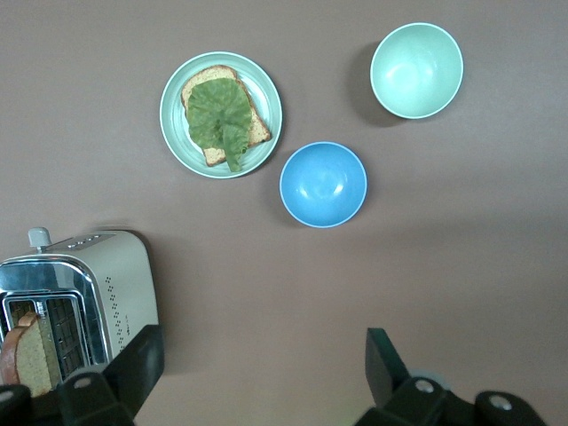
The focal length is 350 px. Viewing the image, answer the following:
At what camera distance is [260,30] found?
21.76 inches

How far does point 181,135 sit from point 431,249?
18.61 inches

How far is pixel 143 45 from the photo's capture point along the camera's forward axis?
22.17 inches

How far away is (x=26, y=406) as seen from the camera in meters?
0.10

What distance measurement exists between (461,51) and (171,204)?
0.55m

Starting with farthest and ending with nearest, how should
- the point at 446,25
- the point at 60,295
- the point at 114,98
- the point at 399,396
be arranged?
1. the point at 114,98
2. the point at 446,25
3. the point at 60,295
4. the point at 399,396

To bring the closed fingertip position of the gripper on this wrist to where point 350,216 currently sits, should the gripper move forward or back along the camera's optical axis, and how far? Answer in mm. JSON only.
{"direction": "forward", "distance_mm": 375}

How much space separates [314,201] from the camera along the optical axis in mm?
586

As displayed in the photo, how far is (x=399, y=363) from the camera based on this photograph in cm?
12.1

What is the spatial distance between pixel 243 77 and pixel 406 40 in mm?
258

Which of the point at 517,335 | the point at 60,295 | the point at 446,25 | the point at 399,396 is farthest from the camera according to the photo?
the point at 517,335

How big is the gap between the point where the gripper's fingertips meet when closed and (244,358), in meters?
0.53

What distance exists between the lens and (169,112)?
56.4 cm

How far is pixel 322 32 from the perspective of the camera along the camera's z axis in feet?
1.80

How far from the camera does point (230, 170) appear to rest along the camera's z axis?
0.58m

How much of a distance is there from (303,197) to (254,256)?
0.14 meters

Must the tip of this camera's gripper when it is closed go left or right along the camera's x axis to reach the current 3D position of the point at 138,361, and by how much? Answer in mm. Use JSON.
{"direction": "left", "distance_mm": 44}

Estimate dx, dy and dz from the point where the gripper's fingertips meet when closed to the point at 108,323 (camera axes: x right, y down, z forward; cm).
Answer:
(-23.5, 8.5, 30.7)

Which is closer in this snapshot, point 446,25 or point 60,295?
point 60,295

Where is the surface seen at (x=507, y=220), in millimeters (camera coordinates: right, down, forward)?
(379, 6, 587)

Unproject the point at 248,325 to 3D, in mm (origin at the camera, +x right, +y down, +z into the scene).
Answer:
(-71, 202, 639)

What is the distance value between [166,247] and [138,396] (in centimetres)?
51.9

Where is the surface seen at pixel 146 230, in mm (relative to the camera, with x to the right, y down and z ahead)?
(-251, 24, 616)

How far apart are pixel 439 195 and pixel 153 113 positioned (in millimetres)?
506

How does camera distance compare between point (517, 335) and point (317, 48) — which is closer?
point (317, 48)

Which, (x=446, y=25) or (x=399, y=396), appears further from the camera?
(x=446, y=25)

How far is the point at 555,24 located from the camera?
534mm
